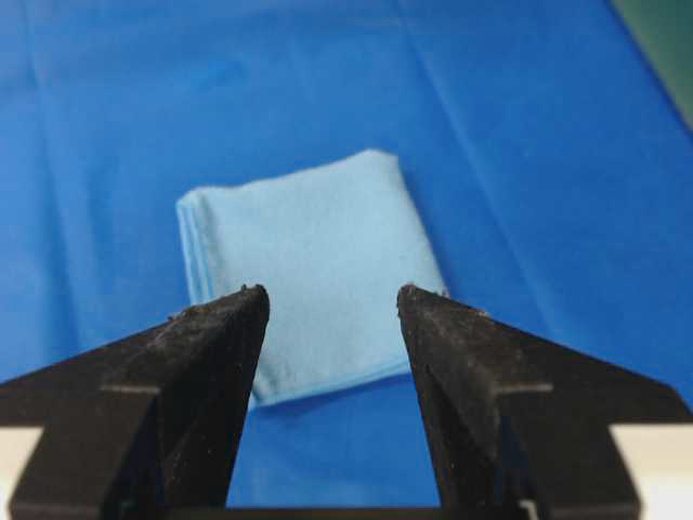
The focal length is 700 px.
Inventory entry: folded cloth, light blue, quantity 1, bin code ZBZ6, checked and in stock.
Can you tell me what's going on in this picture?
A pair of black gripper fingers is held open over a folded light blue cloth lying on a darker blue surface.
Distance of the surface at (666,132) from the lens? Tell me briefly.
The surface at (666,132) sits about 49.8 cm away.
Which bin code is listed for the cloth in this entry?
ZBZ6
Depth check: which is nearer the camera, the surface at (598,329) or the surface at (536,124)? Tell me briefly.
That would be the surface at (598,329).
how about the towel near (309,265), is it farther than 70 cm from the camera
No.
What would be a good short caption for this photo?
Gripper above a folded light blue cloth
